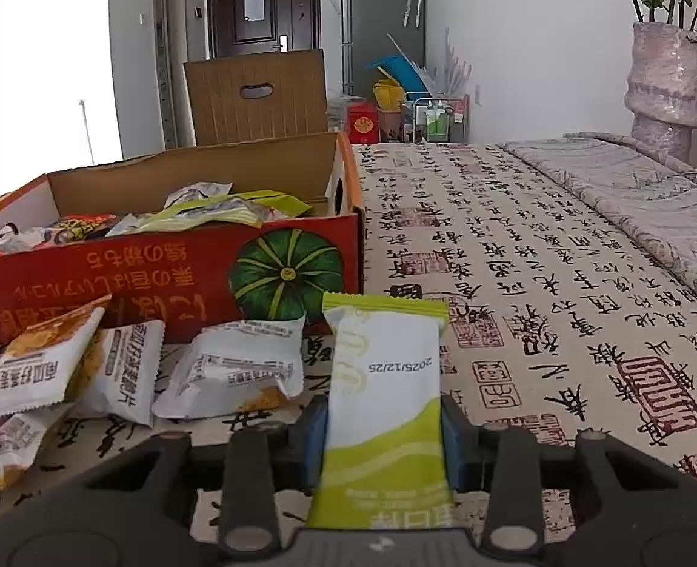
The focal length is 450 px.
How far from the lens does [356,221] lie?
0.713 feet

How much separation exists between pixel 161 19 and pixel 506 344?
3953 millimetres

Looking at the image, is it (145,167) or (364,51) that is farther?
(364,51)

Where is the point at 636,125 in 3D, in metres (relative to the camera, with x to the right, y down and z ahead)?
(0.440, -0.252, 0.567)

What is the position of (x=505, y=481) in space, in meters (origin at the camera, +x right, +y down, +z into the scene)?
(0.027, 0.034, 0.069)

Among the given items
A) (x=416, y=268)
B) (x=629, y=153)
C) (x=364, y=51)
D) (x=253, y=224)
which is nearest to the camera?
(x=253, y=224)

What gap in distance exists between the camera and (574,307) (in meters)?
0.261

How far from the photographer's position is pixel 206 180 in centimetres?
42.4

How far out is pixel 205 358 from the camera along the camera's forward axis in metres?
0.201

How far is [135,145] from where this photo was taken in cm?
278.3

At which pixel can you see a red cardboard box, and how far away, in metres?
(140, 280), 0.222 metres

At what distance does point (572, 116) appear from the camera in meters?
1.031

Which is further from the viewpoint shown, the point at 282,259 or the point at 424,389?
the point at 282,259

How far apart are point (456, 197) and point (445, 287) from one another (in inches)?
7.53

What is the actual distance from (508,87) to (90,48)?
244.2cm

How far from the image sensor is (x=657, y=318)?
0.793ft

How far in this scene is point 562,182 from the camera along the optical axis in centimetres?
48.6

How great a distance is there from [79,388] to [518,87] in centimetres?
154.7
